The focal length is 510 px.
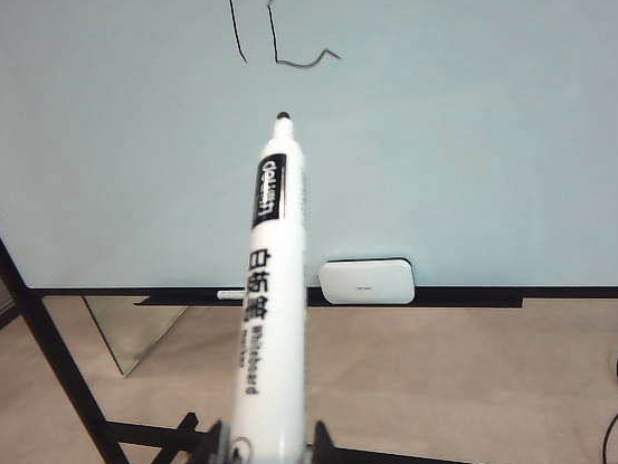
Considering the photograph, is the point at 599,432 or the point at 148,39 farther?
the point at 599,432

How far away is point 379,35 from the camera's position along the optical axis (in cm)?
54.8

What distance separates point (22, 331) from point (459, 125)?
252.6 centimetres

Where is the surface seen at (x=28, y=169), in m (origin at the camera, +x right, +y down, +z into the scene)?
(-0.460, -0.103, 0.847)

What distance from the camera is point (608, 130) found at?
20.08 inches

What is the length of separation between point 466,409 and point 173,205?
3.268 ft

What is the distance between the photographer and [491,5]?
0.50 meters

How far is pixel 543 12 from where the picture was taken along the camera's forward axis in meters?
0.48

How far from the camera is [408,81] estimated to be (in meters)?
0.56

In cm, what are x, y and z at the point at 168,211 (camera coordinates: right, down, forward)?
(-21.4, -3.1, 77.8)

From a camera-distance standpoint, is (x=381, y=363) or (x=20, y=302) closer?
(x=20, y=302)

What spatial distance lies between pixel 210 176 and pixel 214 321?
1.48m

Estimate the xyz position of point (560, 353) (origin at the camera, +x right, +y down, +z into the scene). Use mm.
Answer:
(719, 348, 1444)

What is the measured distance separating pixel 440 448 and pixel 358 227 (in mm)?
847

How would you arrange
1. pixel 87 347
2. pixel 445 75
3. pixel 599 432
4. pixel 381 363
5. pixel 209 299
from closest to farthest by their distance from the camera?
pixel 445 75 < pixel 209 299 < pixel 599 432 < pixel 381 363 < pixel 87 347

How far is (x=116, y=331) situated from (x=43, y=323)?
40.17 inches

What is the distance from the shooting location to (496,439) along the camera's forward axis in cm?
124.2

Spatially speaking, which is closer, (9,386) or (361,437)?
(361,437)

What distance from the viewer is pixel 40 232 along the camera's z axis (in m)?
0.91

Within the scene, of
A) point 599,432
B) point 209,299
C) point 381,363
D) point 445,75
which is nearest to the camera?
point 445,75

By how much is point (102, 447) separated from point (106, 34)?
934 mm

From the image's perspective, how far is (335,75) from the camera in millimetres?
586

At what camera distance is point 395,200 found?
63.2 centimetres
